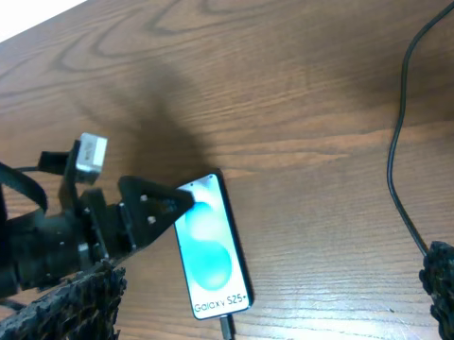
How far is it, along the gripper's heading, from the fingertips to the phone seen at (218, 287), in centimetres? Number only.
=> 18.3
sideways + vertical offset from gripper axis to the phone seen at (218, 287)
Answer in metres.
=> left 0.046, down 0.191
